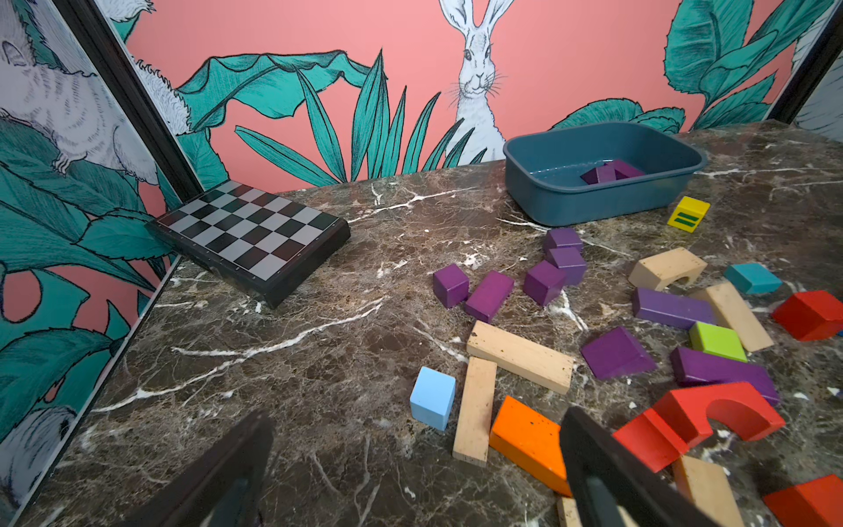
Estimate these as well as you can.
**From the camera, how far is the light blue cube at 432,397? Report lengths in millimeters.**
227 mm

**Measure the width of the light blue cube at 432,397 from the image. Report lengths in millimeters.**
32 mm

